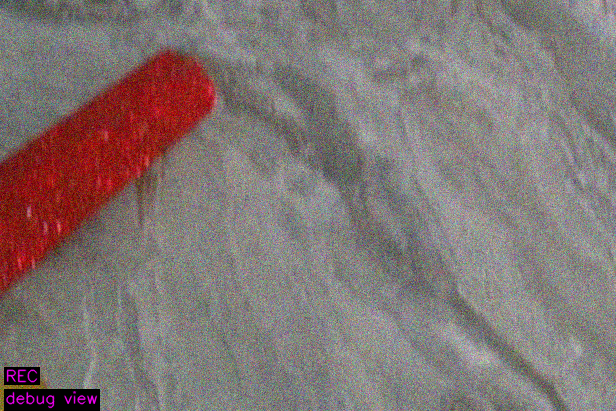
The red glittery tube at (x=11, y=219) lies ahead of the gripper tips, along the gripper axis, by 136 mm.
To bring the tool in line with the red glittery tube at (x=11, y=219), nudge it left.
